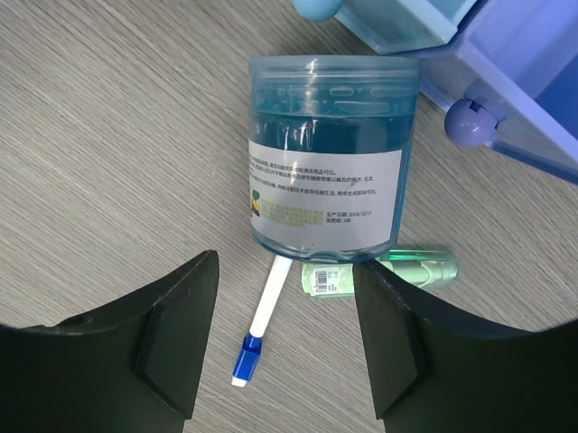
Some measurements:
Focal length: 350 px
[request] Distance from camera: which is greater, the small green bottle at (410, 271) or the round blue jar at (327, 158)?
1) the small green bottle 2) the round blue jar
[reply] 1
[request] Please report the distance between the lens and the point at (281, 299).
1) 0.463 metres 2) 0.212 metres 3) 0.143 metres 4) 0.313 metres
[reply] 2
[request] Give me the depth of the blue-capped white marker at (262, 320).
1) 0.052 metres 2) 0.412 metres 3) 0.207 metres 4) 0.104 metres
[reply] 3
[request] How far do you reckon the round blue jar at (327, 158) is from the point at (83, 271)?
1) 0.170 metres 2) 0.279 metres 3) 0.748 metres 4) 0.456 metres
[reply] 1
